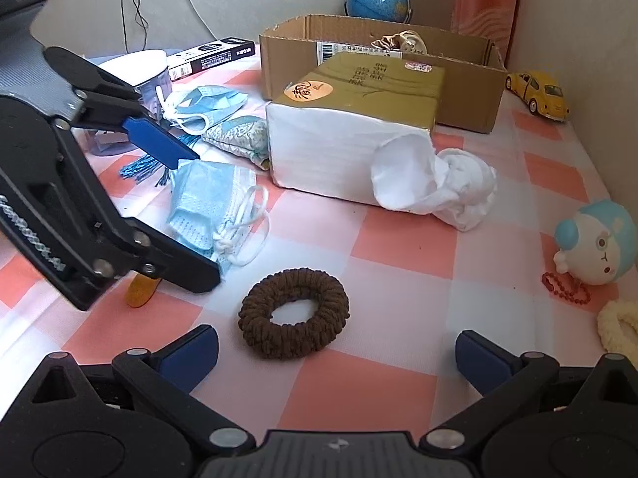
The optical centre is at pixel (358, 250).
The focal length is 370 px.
**Determine the vector, in cm, from the camera's origin to the yellow toy car, with components along x right, y up, z backward.**
(23.0, 18.7, -36.1)

**Roughly where is the brown knitted hair scrunchie relative to the camera, in cm? Use x right, y up, z backward for the axes and give x, y, z.**
(-2.7, -3.8, -14.2)

**Roughly where is the round blue-and-white toy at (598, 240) relative to the camera, in cm? Use x right, y up, z backward for the axes and give x, y, z.**
(13.4, 0.3, -15.7)

